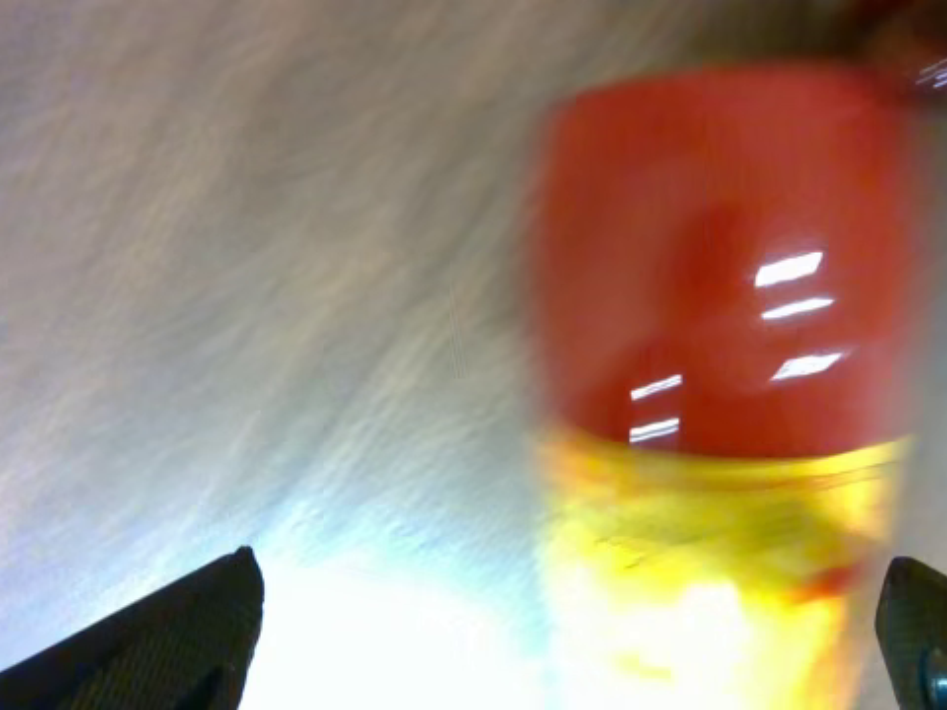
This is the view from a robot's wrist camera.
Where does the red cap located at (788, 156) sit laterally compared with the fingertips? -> Probably 4.0 centimetres to the right.
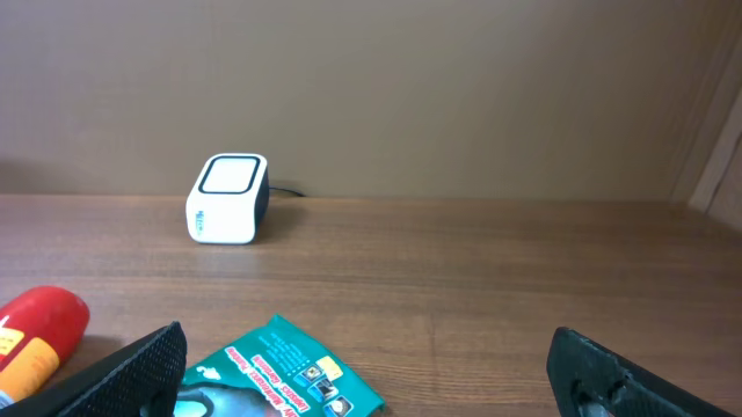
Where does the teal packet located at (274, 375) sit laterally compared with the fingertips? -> Probably 7.1 centimetres to the left.
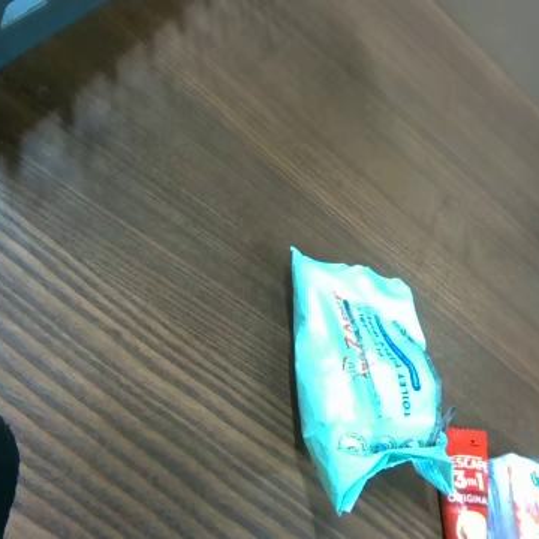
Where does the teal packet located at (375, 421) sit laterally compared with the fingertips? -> Probably 3.5 centimetres to the right.
